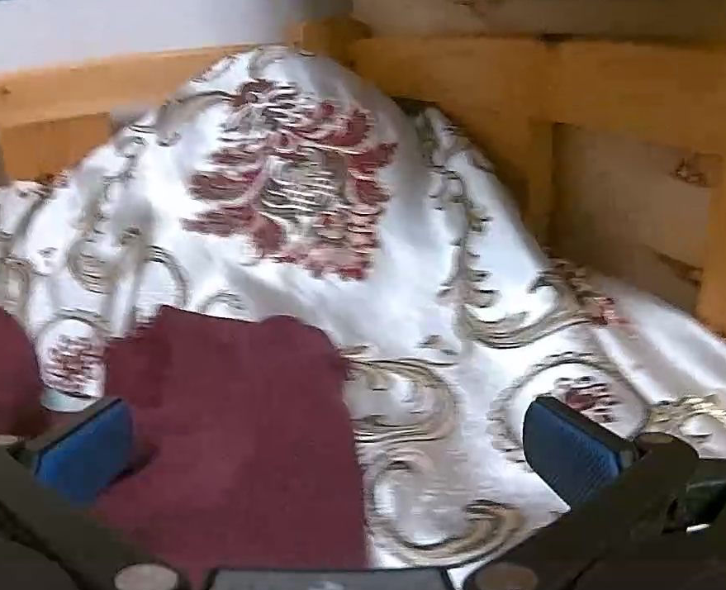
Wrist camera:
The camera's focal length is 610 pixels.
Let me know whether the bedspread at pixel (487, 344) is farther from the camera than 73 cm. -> No
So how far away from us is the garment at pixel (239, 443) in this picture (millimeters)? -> 250 mm
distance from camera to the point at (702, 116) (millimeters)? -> 261 mm
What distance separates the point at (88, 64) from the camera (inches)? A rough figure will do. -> 22 in
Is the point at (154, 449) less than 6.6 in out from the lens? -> No
